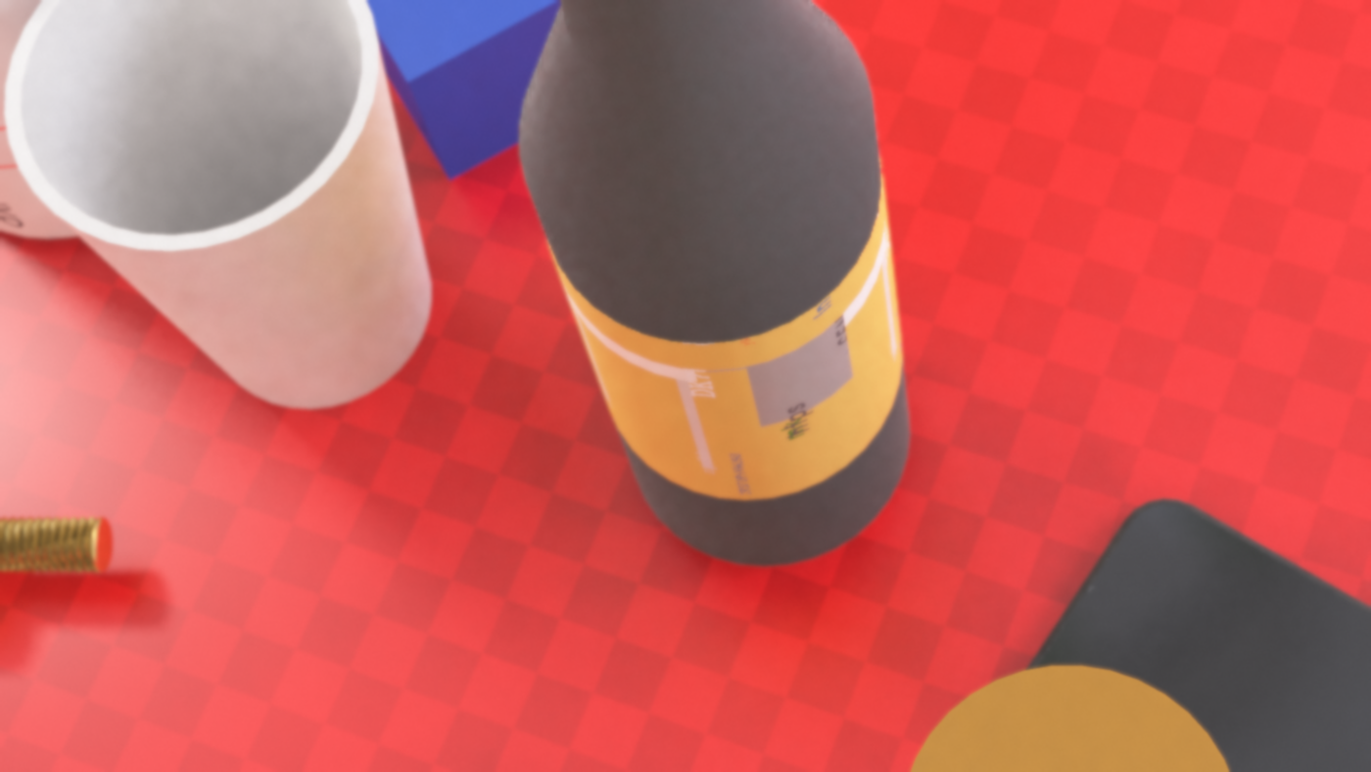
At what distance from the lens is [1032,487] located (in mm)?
574

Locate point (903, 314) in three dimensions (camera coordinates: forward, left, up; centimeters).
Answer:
(59.3, -4.7, 1.5)

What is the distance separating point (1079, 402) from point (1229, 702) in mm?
74

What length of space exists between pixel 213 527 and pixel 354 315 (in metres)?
0.064

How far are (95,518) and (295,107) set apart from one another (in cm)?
9.7

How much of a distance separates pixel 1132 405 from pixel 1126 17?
0.094m

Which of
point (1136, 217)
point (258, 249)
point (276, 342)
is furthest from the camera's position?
point (1136, 217)

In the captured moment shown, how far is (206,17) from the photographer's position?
554 mm

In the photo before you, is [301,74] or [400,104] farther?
[400,104]

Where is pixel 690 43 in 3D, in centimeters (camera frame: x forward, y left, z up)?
(40.7, -0.1, 5.1)

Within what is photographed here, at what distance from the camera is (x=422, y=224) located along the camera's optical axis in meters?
0.616

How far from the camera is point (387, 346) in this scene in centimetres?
58.7

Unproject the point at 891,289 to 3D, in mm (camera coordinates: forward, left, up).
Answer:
(511, -38, 18)

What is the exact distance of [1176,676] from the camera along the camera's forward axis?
546mm

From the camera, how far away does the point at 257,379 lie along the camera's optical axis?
0.584m

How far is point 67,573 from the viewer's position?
23.33 inches

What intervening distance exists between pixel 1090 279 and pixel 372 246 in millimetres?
156

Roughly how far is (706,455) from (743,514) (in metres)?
0.032

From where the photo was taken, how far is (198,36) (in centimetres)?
55.9

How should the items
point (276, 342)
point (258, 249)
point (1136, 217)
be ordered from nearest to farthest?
point (258, 249) → point (276, 342) → point (1136, 217)

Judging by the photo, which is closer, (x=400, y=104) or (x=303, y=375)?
(x=303, y=375)

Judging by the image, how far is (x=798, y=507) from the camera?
1.790ft

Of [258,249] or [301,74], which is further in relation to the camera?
[301,74]
